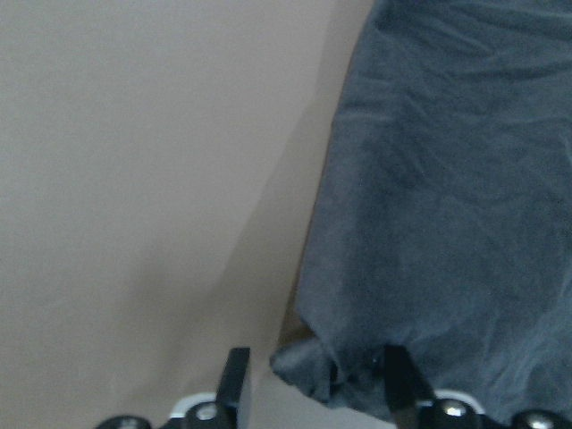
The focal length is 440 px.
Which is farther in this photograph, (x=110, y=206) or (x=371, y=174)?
(x=371, y=174)

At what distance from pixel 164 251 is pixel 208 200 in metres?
0.02

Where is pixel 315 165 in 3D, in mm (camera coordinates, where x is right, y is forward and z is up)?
(-3, 178, 20)

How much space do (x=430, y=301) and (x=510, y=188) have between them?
0.07m

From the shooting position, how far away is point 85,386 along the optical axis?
0.14 metres

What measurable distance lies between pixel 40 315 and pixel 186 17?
0.374ft

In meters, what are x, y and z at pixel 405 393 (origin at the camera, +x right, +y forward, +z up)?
(0.023, 0.126, -0.052)

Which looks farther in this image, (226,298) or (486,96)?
(486,96)

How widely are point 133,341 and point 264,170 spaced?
7.6 cm

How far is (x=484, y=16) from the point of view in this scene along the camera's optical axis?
0.667 feet

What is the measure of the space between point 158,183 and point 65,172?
0.03 meters

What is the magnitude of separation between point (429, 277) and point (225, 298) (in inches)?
3.19

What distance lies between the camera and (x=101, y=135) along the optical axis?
14.6 cm

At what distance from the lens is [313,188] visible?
17.7 centimetres

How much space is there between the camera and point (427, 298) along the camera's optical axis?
0.17 m

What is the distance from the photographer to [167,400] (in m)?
0.15

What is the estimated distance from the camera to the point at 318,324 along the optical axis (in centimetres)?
15.7

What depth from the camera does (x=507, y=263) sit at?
18.9cm

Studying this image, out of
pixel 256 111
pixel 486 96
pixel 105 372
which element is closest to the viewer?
pixel 105 372

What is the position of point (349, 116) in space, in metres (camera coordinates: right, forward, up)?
(0.010, 0.179, 0.040)

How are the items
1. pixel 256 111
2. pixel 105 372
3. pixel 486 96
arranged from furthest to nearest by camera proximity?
1. pixel 486 96
2. pixel 256 111
3. pixel 105 372

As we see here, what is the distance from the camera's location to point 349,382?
159 mm

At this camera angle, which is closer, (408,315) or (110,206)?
(110,206)
